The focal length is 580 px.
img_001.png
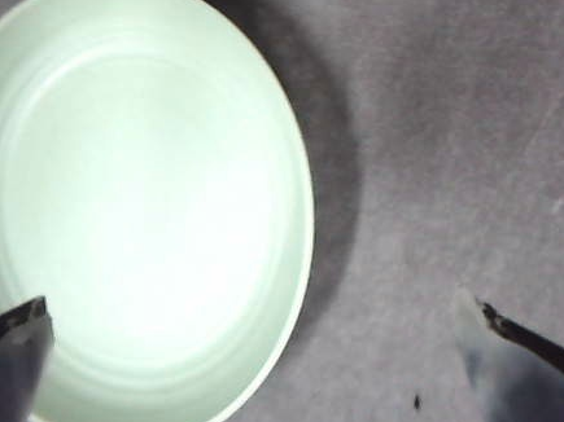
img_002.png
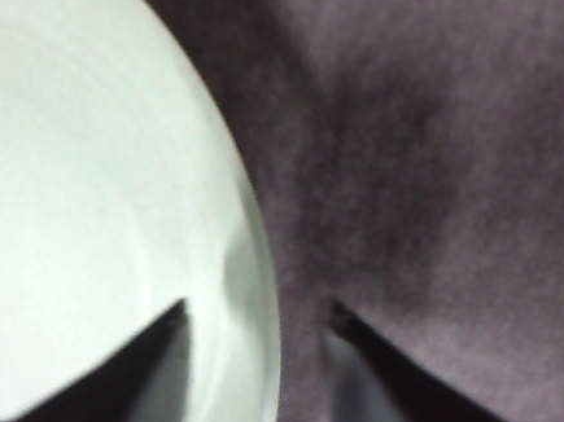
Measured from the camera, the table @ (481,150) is 4.9 inches away.
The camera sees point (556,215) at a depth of 4.8 inches.
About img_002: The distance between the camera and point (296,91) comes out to 5.1 inches.
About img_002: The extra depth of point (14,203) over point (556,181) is 1.3 inches.
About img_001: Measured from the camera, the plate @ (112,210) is 10.4 inches away.
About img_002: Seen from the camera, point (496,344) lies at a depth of 5.2 inches.
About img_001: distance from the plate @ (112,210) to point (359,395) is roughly 5.3 inches
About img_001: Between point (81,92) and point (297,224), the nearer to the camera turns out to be point (297,224).
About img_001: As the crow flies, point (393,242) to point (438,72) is 2.6 inches.
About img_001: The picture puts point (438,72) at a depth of 8.5 inches.
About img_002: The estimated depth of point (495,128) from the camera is 4.8 inches.
